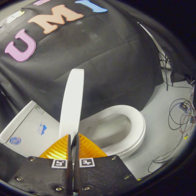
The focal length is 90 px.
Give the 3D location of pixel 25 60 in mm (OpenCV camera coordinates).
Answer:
(-546, -372, 477)

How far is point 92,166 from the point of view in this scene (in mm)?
57

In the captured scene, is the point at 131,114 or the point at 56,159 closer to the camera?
the point at 56,159

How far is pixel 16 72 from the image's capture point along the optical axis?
1.645 feet

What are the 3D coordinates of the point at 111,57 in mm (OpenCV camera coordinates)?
(117, -326, 578)

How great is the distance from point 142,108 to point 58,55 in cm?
94.0

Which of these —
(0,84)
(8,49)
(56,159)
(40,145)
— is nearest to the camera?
(56,159)

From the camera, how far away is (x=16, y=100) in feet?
1.74

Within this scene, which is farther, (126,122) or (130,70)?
(130,70)

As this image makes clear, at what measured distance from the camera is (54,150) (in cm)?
8.0

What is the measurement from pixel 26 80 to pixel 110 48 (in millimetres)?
743

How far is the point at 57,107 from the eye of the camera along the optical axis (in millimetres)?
750

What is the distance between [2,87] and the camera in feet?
1.46

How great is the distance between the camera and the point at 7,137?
0.16m

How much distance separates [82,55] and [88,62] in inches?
3.10

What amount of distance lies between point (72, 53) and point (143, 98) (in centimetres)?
74.5

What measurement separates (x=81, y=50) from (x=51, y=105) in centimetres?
59.8

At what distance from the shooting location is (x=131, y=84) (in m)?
0.70

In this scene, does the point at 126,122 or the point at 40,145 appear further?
the point at 126,122

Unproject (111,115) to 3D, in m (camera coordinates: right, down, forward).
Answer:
(0.076, 0.110, 0.484)

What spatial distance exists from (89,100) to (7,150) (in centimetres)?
84.9

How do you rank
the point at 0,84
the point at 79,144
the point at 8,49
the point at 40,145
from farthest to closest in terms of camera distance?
1. the point at 0,84
2. the point at 8,49
3. the point at 40,145
4. the point at 79,144

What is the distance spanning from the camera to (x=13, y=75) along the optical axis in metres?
0.50
